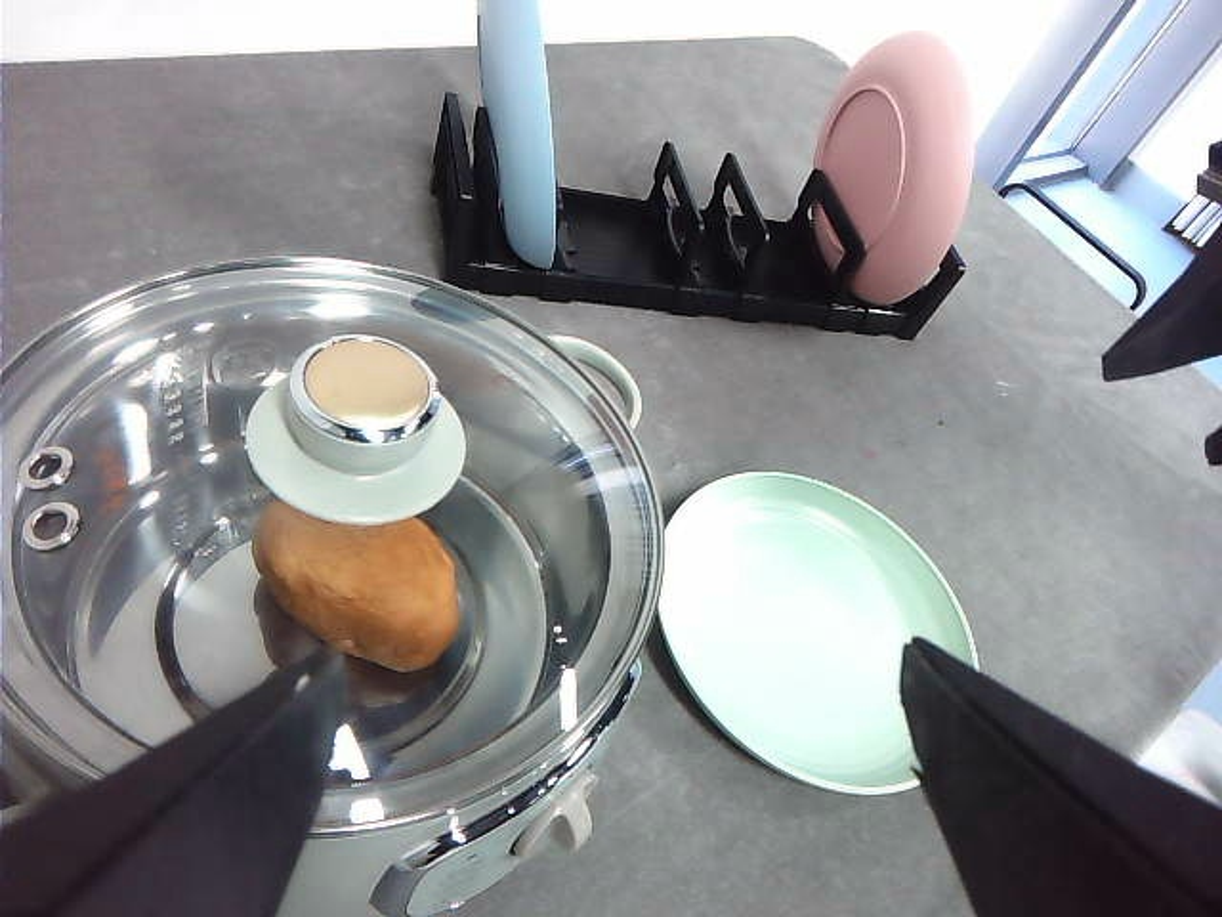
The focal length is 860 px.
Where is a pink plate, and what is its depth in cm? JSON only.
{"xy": [890, 165], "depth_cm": 65.0}
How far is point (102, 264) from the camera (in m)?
0.53
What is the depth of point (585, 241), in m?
0.69
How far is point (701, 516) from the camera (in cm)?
54.0
